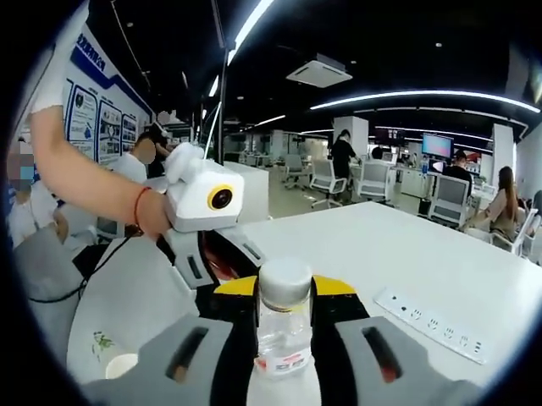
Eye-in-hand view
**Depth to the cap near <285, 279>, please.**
0.09 metres.

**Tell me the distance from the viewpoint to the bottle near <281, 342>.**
0.18 metres.

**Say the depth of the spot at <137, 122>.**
2.94 metres.

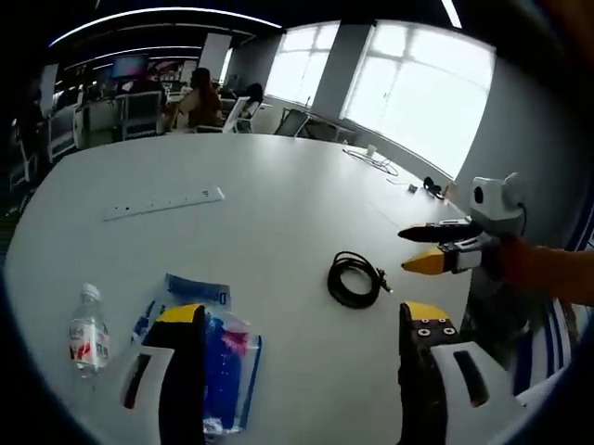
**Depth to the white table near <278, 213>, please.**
0.44 metres.

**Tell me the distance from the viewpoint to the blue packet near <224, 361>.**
0.15 metres.

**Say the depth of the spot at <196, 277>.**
0.25 metres.

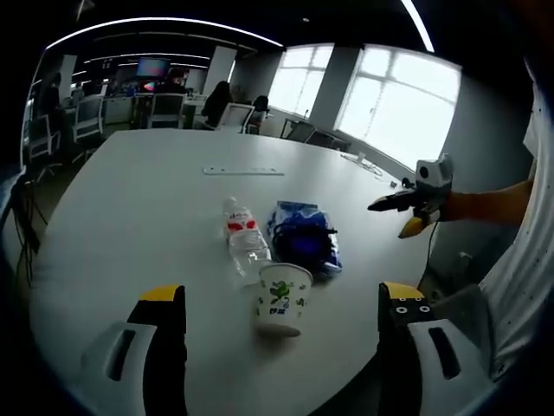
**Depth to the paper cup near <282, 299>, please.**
0.19 metres.

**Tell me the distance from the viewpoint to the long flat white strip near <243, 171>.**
0.59 metres.

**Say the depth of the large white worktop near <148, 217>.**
0.29 metres.

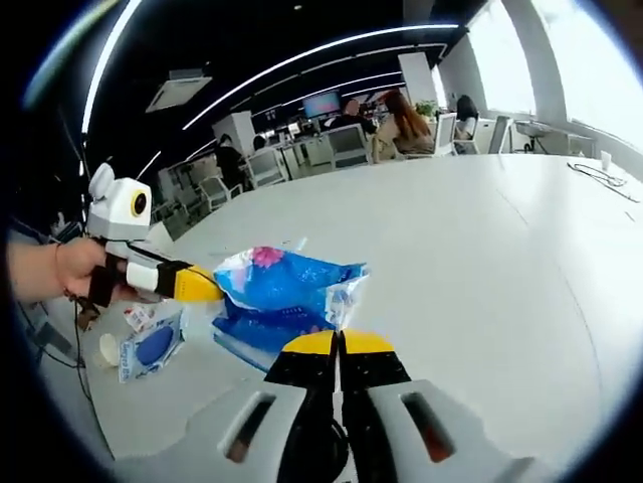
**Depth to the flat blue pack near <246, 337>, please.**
0.14 metres.

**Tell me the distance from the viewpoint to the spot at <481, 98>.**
2.74 metres.

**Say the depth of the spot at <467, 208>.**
0.37 metres.

